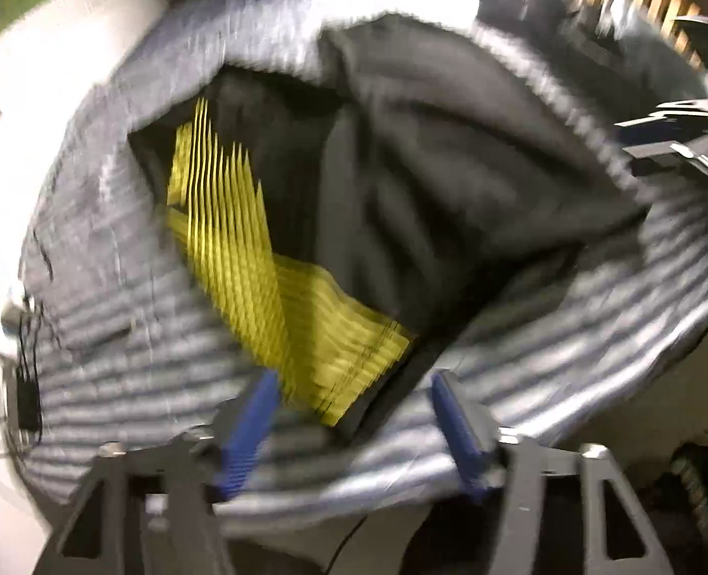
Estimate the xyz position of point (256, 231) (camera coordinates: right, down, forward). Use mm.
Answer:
(-86, -50, 268)

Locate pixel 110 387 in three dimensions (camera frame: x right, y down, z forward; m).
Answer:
(-0.253, 0.103, 0.241)

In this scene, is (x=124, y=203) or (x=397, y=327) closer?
(x=397, y=327)

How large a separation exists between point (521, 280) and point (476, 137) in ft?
0.511

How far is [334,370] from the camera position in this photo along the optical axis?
218 millimetres

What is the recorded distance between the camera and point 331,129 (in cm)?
28.9

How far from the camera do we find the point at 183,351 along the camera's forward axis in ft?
0.807

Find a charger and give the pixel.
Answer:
(26, 390)

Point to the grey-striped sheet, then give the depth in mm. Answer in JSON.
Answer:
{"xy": [113, 349], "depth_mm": 254}

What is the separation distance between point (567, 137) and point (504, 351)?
0.273 m

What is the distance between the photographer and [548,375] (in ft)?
0.678

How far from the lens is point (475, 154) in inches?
10.60

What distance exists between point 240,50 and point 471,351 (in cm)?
58.9

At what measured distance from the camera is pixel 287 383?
0.224 meters

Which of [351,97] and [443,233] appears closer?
[443,233]

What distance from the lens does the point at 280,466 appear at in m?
0.207

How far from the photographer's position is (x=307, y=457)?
0.683 ft

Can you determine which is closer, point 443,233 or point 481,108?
point 443,233

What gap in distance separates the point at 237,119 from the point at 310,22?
315 mm
